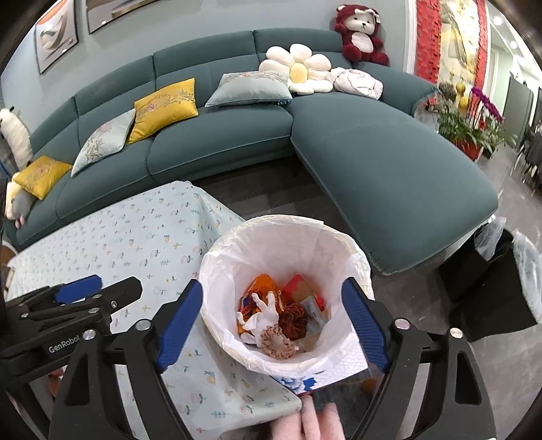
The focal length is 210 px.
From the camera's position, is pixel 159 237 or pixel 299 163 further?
pixel 299 163

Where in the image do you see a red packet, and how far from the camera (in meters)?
(298, 282), 0.432 meters

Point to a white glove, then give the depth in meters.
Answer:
(262, 312), 0.400 meters

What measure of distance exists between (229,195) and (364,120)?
0.772m

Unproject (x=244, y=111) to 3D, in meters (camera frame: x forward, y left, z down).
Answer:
(0.879, 0.132, -0.549)

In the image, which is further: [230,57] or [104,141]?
[230,57]

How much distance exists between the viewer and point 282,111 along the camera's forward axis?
0.891m

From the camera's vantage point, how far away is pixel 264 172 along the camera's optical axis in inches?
48.06

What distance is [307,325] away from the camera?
373 millimetres

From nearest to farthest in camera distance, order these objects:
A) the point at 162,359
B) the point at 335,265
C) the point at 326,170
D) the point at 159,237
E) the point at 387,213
the point at 162,359, the point at 335,265, the point at 159,237, the point at 387,213, the point at 326,170

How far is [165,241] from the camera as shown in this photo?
1.242 feet

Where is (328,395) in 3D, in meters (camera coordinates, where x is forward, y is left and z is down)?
(0.488, -0.176, 0.532)

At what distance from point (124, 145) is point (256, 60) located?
39.34 inches

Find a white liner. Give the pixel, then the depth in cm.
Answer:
(280, 237), 38.2 cm

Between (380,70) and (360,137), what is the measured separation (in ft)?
3.272

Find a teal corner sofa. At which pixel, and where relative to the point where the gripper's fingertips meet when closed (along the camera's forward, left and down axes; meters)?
(372, 156), offset (0.440, -0.308, -0.257)

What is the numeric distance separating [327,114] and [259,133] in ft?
1.015

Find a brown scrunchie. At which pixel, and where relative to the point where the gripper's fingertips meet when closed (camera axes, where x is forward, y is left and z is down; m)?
(292, 314), offset (0.225, -0.036, 0.121)

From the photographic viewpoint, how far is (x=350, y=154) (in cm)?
59.1

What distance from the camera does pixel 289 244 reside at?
0.395 m

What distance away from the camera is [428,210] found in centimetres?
44.0

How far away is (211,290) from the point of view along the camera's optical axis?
29.0 cm
